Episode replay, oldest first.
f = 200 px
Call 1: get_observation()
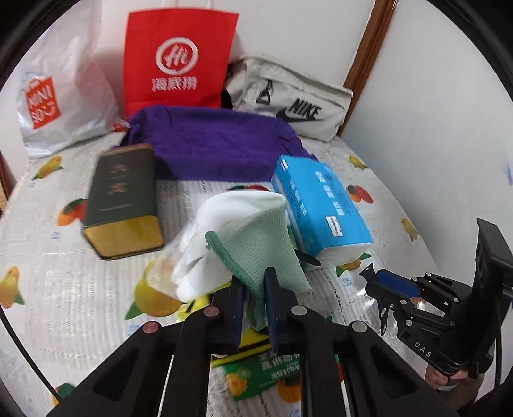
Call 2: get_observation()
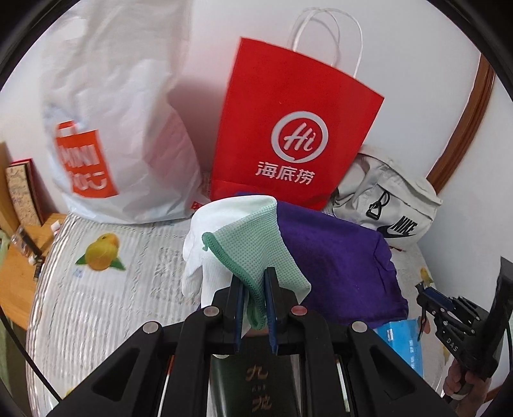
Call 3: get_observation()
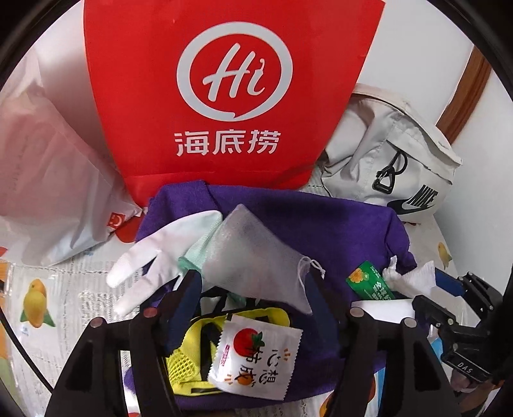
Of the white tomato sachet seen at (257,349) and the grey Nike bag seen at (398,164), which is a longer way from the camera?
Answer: the grey Nike bag
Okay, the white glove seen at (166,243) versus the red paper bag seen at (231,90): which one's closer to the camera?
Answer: the red paper bag
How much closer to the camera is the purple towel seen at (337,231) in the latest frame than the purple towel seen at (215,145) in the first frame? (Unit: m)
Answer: 0.096 m
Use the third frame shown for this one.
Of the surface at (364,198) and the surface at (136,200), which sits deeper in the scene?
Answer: the surface at (364,198)
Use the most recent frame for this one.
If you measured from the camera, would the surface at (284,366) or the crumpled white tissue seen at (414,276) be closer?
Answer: the surface at (284,366)
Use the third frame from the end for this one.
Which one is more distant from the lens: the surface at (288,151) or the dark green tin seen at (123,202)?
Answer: the surface at (288,151)
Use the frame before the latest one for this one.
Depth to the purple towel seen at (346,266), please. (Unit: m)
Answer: 0.330 m
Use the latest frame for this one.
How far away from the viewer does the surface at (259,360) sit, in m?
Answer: 0.119 m
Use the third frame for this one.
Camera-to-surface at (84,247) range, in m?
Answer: 0.155 m
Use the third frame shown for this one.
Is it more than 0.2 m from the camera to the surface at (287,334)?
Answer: nope
